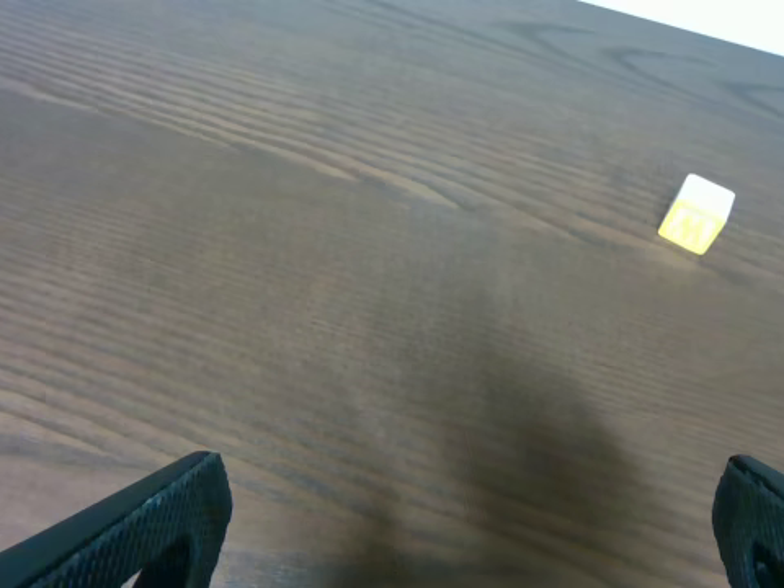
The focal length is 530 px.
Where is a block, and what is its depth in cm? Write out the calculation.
Pixel: (701, 206)
Endpoints: (682, 245), (713, 183)
Size in pixels = sqrt((713 - 682)**2 + (245 - 183)**2) = 69 px
True size ~ 4.0 cm
Distance from the camera = focal length * true size / size in pixels = 530 * 4.0 / 69 = 30.7 cm
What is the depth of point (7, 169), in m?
0.273
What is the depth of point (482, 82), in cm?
40.2
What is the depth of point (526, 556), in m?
0.199
